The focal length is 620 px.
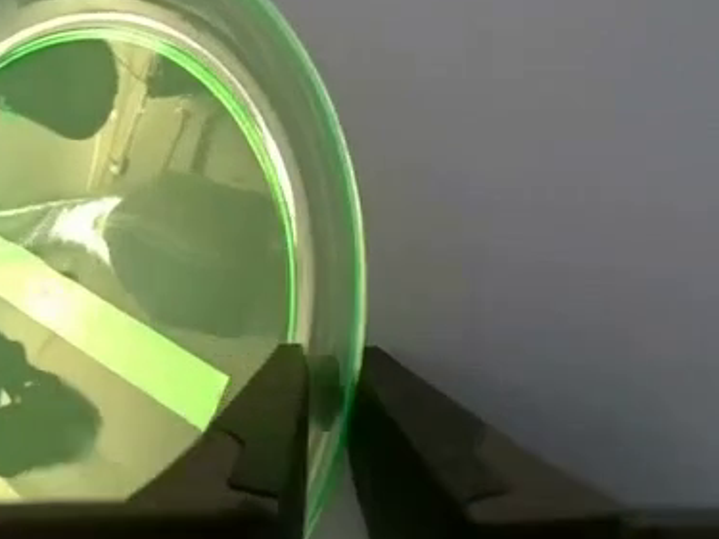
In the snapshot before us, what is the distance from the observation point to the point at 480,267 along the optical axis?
10.3cm

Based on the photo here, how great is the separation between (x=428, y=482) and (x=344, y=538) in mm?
46

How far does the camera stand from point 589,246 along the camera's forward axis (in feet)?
0.322

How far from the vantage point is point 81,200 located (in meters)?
0.124

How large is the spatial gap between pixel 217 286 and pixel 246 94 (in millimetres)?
37

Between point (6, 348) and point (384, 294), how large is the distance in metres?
0.084

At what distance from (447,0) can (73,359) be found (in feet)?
0.325

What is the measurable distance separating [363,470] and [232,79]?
7.4cm

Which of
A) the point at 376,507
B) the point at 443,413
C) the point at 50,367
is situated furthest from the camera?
the point at 50,367

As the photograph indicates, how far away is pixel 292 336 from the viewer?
4.40 inches

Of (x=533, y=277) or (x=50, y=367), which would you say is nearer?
(x=533, y=277)

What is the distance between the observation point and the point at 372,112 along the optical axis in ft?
0.360

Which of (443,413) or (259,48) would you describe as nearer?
(443,413)

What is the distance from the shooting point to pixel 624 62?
98mm

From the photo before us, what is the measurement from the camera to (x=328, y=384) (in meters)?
0.107

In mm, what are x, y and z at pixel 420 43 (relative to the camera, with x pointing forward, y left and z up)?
(108, -10, 38)

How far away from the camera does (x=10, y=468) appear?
0.123 metres

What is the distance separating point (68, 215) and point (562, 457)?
0.338 feet

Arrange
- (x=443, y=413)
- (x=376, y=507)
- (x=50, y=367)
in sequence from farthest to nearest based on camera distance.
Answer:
(x=50, y=367) > (x=376, y=507) > (x=443, y=413)

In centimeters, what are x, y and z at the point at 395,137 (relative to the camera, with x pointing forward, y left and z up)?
(10.8, -0.6, 2.2)

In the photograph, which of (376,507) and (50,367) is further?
(50,367)

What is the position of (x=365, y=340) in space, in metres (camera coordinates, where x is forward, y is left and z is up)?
(0.109, -0.001, -0.012)

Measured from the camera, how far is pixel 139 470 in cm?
11.9
